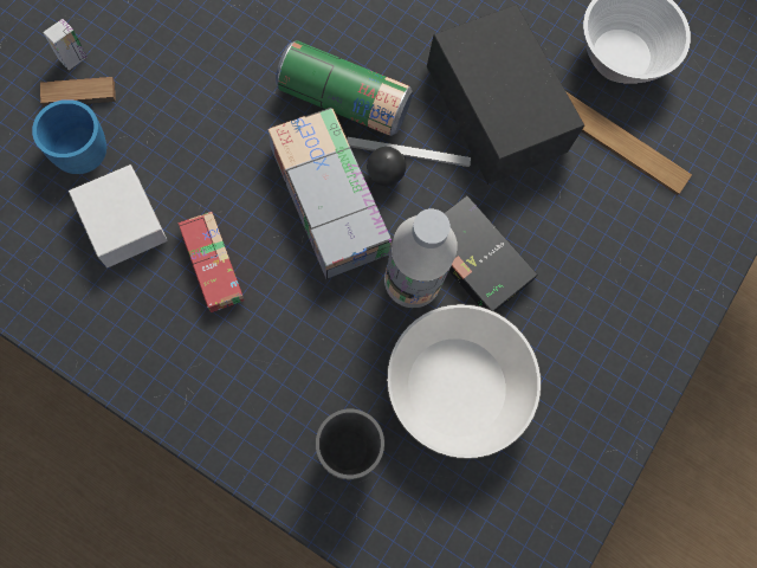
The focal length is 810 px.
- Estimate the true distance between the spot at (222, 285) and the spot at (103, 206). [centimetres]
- 14cm
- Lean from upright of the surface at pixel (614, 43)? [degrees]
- 90 deg
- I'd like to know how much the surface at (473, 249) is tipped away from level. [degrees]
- 0 deg
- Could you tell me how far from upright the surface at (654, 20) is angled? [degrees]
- 27 deg
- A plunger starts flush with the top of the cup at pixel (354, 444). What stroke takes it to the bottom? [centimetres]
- 7cm
